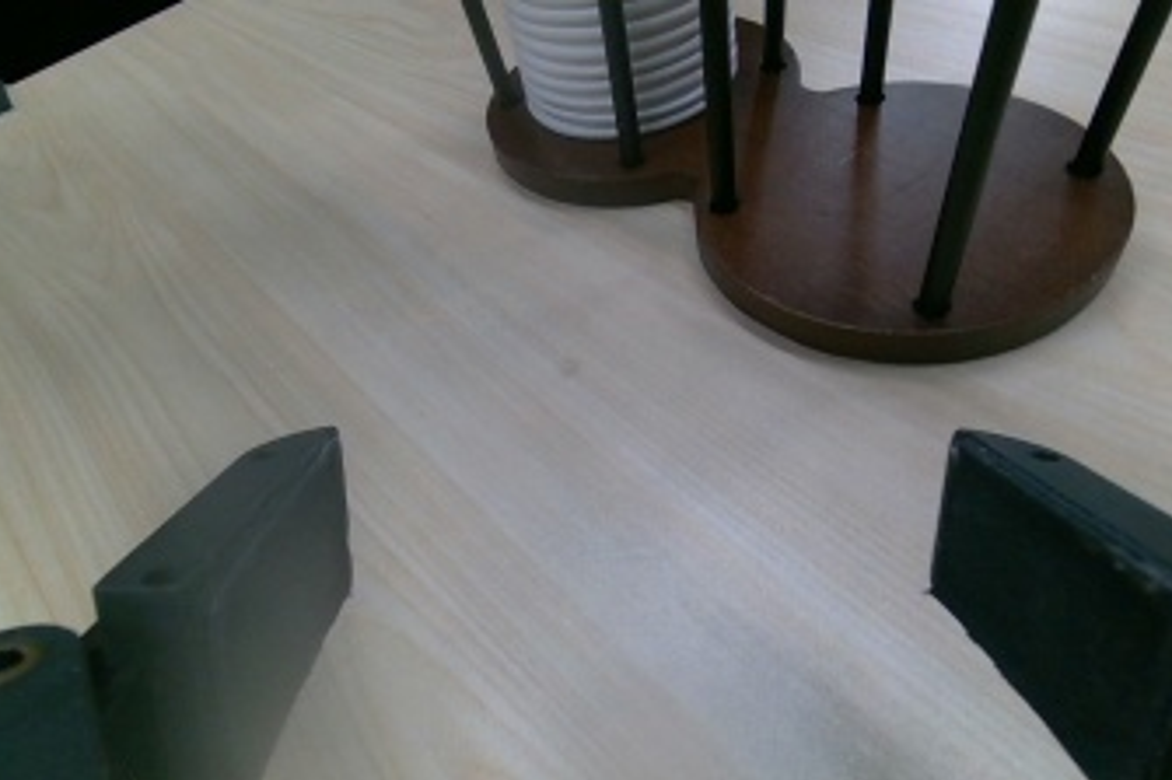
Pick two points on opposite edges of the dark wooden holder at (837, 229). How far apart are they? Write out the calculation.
Real span: about 17.3 cm
Edge pixels: (507, 172), (1126, 187)
Span in the image = sqrt((1126 - 507)^2 + (187 - 172)^2) = 619 px
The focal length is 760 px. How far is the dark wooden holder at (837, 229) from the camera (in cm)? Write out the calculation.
Depth = focal length * real span / span in the image = 760 * 17.3 / 619 = 21.2 cm
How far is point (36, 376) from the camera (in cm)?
24.4
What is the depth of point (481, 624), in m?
0.16
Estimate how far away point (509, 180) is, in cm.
26.0
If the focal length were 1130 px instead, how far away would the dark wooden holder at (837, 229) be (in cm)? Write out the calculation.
Depth = focal length * real span / span in the image = 1130 * 17.3 / 619 = 31.6 cm
